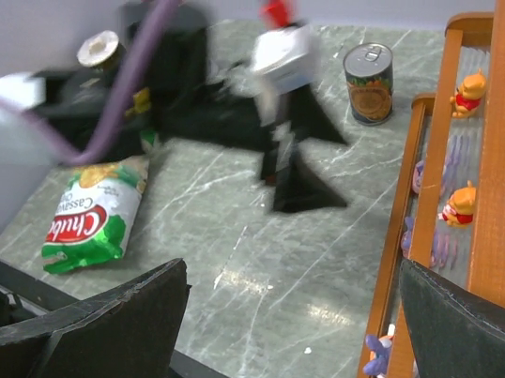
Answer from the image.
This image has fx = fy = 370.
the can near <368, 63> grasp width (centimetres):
7.0
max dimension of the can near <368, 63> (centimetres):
12.6
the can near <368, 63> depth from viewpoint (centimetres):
55.3
